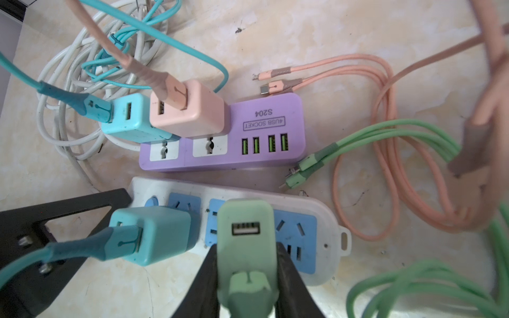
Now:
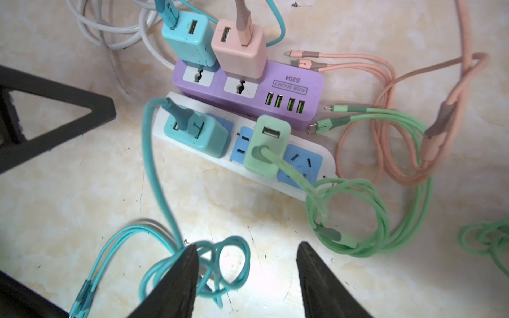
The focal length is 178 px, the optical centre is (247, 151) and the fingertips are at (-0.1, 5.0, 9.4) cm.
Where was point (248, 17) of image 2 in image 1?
[165, 81]
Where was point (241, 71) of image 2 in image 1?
[200, 132]
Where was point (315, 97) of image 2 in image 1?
[298, 123]
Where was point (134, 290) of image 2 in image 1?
out of view
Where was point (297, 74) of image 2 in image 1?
[267, 105]
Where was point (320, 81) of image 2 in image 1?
[296, 102]
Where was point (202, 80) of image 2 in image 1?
[169, 154]
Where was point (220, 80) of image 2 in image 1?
[186, 147]
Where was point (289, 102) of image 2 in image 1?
[270, 141]
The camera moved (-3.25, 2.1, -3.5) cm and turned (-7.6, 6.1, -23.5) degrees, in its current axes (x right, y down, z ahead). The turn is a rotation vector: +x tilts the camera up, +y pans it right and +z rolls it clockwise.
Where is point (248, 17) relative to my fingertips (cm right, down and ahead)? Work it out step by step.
In image 1: (165, 81)
Lens distortion: small
Without the rotation = (165, 81) rotated by (7.6, -6.1, 23.5) degrees = (179, 13)
Disparity in x = 179 - 248 = -69 px
Pixels from centre = 179 - 247 = -68 px
Depth = (focal length · move right - pixels from centre · move ahead) / disparity = (178 · (-3.25) - (-68) · (-3.5)) / (-69) = (-578.5 - 238) / (-69) = -816.5 / (-69) = 11.8 cm
Right of the camera ≈ 0.1 cm
Down from the camera ≈ -8.3 cm
From the fingertips = (right, down, depth) - fingertips = (0.1, -8.3, 11.8) - (-0.1, 5.0, 9.4) = (0.2, -13.3, 2.4) cm
Between the fingers? no
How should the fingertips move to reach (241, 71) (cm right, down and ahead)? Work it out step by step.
In image 1: (200, 132)
Lens distortion: small
Without the rotation = (200, 132) rotated by (7.6, -6.1, 23.5) degrees = (195, 85)
Disparity in x = 195 - 241 = -46 px
Pixels from centre = 195 - 247 = -52 px
Depth = (focal length · move right - pixels from centre · move ahead) / disparity = (178 · (-3.25) - (-52) · (-3.5)) / (-46) = (-578.5 - 182) / (-46) = -760.5 / (-46) = 16.5 cm
Right of the camera ≈ -0.5 cm
Down from the camera ≈ -6.9 cm
From the fingertips = (right, down, depth) - fingertips = (-0.5, -6.9, 16.5) - (-0.1, 5.0, 9.4) = (-0.4, -11.9, 7.1) cm
Between the fingers? no
